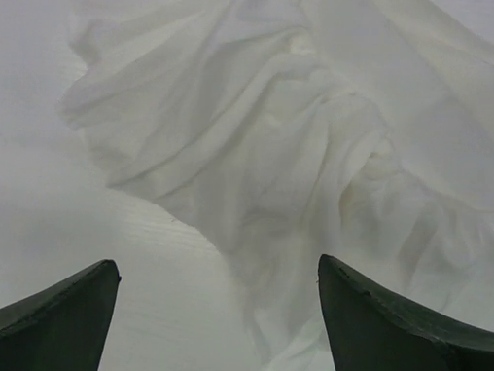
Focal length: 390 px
(1) Tell me whether the white cloth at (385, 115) is left or right of the end effector. Answer in JSON.
Solution: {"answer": "right"}
(2) Along the gripper's pointing direction, how far is the fingertip plane from the white cloth in centimeters? No need to be exact. Answer in JSON.
Solution: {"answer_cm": 13}
